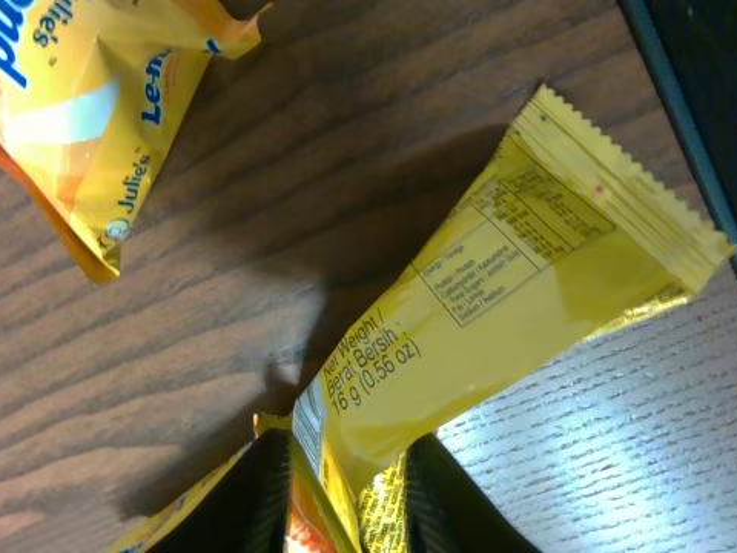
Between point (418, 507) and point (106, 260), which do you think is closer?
point (418, 507)

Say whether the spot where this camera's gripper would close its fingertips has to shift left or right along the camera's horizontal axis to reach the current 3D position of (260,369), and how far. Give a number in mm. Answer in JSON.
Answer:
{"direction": "left", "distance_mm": 26}

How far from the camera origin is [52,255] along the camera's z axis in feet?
0.458

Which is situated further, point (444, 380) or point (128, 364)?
point (128, 364)

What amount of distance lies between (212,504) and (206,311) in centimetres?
8.4

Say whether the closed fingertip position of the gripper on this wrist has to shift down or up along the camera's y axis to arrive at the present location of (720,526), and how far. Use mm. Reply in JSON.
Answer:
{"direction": "down", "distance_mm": 37}

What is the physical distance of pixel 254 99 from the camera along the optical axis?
0.407 feet

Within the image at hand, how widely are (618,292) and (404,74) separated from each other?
7.0cm

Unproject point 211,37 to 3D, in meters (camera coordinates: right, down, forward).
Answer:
(-0.032, -0.049, 0.100)

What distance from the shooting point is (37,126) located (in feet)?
0.307

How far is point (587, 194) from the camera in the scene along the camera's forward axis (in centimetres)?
9.8

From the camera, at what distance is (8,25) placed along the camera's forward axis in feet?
0.284

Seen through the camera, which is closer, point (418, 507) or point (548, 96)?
point (418, 507)

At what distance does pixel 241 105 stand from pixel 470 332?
0.080 metres

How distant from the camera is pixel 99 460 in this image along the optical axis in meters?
0.156

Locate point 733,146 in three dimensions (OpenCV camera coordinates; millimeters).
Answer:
(82, -29, 116)

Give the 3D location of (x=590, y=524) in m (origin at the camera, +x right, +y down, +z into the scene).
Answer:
(0.065, 0.073, 0.148)

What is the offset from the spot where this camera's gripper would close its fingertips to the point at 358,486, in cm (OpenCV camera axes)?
(0.4, 0.8, 0.4)

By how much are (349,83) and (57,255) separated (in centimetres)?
9.6

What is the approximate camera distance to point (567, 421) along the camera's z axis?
14.0 cm

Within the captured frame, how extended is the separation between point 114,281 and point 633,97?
143 mm

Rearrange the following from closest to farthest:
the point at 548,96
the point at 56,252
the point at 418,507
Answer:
the point at 418,507
the point at 548,96
the point at 56,252

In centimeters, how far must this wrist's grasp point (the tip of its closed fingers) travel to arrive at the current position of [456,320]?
3.4

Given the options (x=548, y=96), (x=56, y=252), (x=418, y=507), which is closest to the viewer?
(x=418, y=507)

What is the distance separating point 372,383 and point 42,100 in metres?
0.084

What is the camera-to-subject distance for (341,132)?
125 millimetres

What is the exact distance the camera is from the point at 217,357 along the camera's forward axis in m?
0.143
